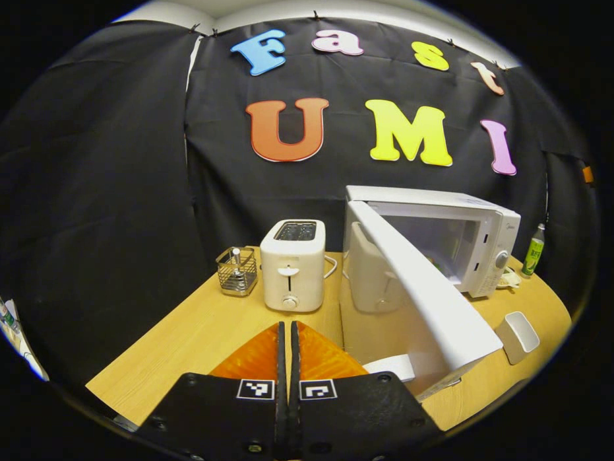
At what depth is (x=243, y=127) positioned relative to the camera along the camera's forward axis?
2.265 feet

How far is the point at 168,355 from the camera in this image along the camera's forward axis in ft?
0.81

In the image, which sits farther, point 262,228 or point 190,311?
point 262,228

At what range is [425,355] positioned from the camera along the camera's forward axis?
0.225 ft

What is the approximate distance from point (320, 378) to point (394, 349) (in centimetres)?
6.1

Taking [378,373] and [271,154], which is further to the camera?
[271,154]

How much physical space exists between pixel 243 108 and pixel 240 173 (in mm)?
307

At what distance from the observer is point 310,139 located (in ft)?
2.33

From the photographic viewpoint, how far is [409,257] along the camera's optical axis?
0.14 meters

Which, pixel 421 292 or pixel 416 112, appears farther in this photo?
pixel 416 112

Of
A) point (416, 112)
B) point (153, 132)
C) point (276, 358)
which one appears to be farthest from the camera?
point (416, 112)

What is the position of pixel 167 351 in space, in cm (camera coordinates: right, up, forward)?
(-24.4, -24.6, 25.4)

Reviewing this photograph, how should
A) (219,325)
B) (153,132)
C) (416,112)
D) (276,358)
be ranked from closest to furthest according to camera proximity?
(276,358)
(219,325)
(153,132)
(416,112)

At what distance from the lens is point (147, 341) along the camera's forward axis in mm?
262

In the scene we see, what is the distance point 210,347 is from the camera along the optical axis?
290 mm

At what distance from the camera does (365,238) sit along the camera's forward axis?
209mm

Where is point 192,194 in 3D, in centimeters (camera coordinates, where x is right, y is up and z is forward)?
(-44.7, 16.4, 73.3)

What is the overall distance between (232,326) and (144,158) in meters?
0.67

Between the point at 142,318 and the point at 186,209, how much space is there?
0.53m

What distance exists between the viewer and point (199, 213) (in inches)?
29.95

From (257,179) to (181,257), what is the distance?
45.9cm

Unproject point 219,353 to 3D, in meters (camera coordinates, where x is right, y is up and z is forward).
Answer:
(-0.144, -0.237, 0.278)

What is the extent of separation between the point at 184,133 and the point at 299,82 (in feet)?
1.70
